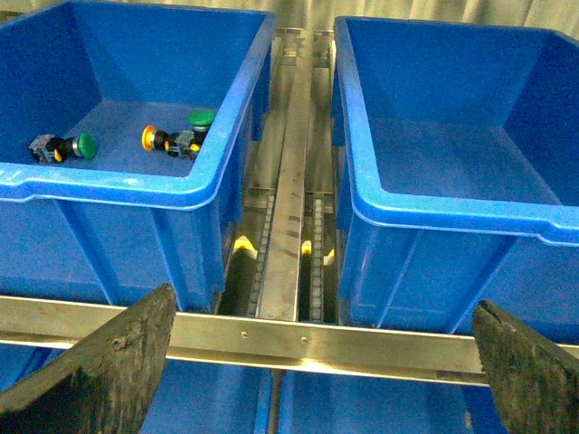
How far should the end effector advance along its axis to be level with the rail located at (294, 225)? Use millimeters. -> About 276 mm.
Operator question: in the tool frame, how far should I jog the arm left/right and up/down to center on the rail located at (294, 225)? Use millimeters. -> Left 4 mm and down 143 mm.
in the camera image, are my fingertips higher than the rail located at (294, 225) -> No.
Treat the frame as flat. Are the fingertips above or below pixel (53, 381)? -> Above.
